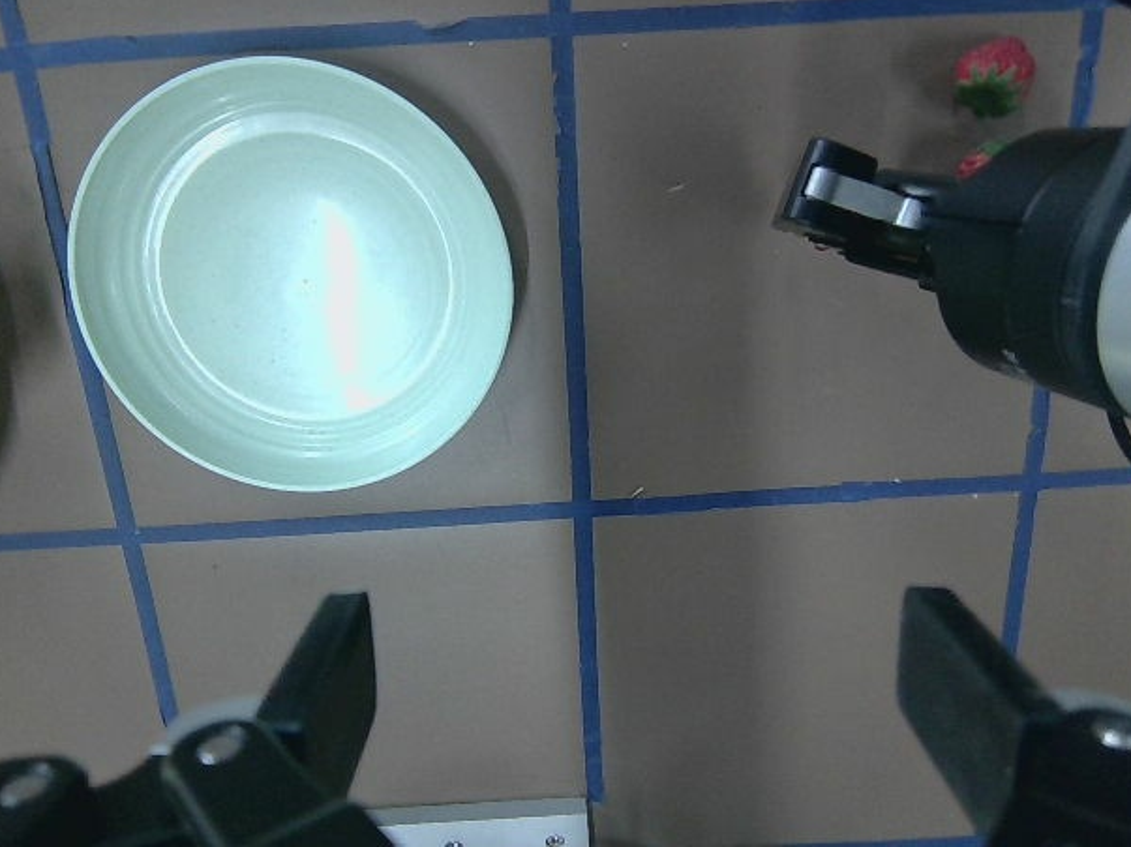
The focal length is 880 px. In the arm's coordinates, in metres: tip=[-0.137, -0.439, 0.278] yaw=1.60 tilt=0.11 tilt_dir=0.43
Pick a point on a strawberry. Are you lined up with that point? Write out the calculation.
Strawberry: pixel (996, 70)
Spot straight below the gripper: (582, 300)
Gap right in the image ≈ 0.176 m
Gap up in the image ≈ 0.100 m
Image right, in the arm's axes = (cos(yaw), sin(yaw)) = (cos(1.60), sin(1.60)) = (-0.029, 1.000)
Image up, in the arm's axes = (-sin(yaw), cos(yaw)) = (-1.000, -0.029)
Move = gap right × image right + gap up × image up = 0.176 × (-0.029, 1.000) + 0.100 × (-1.000, -0.029) = (-0.105, 0.173) m
New position = tip + move = (-0.137, -0.439) + (-0.105, 0.173) = (-0.242, -0.266) m
Distance to move = √((-0.105)² + 0.173²) = 0.202 m
Lined up (within 0.02 m)? 0.202 ≥ 0.02, so no
